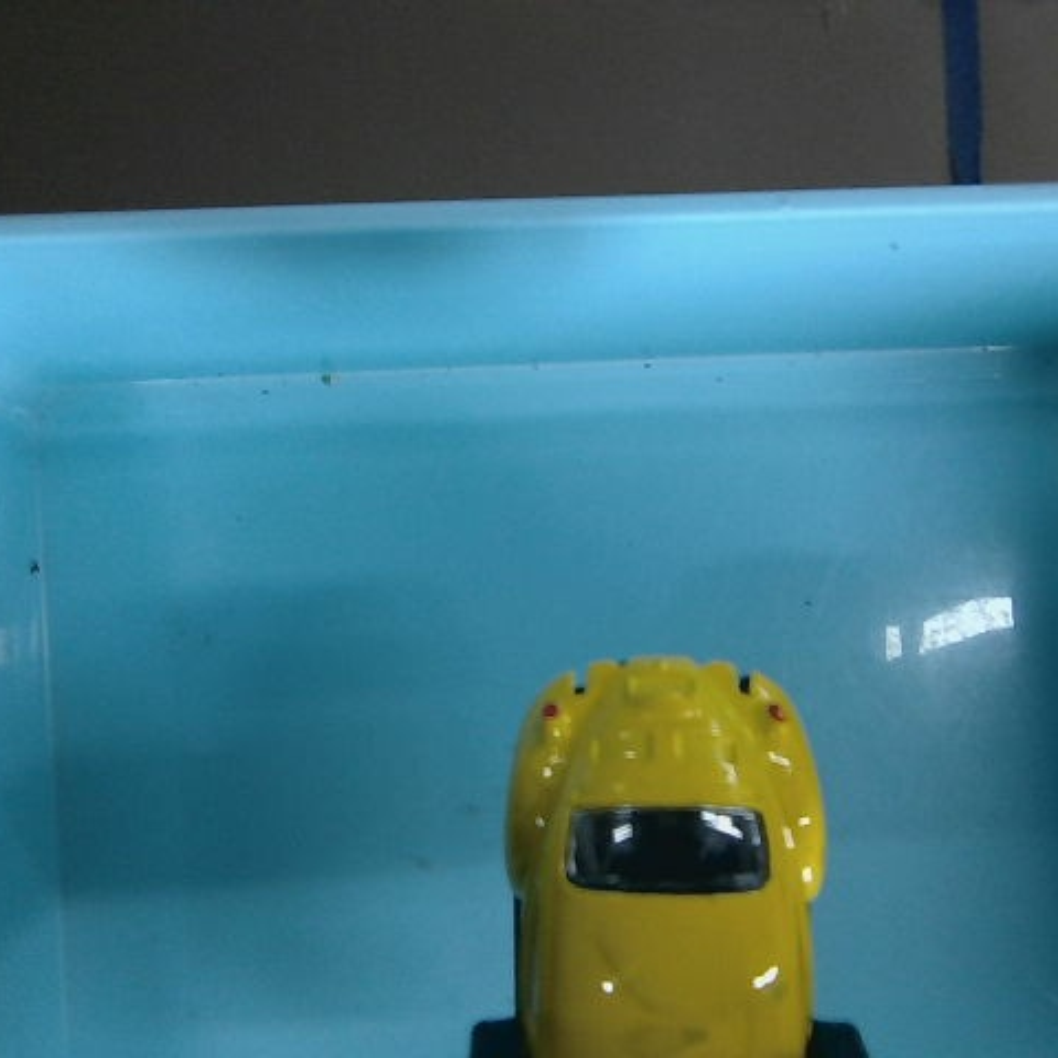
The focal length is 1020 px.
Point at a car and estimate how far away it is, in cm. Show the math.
Location: (666, 814)
Edge pixels: (508, 857), (825, 857)
Apparent size = 825 - 508 = 317 px
True size ≈ 4.3 cm
Distance = focal length * true size / apparent size = 1020 * 4.3 / 317 = 13.8 cm
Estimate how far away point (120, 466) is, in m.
0.260
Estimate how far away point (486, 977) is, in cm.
26.6
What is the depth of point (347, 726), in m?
0.264
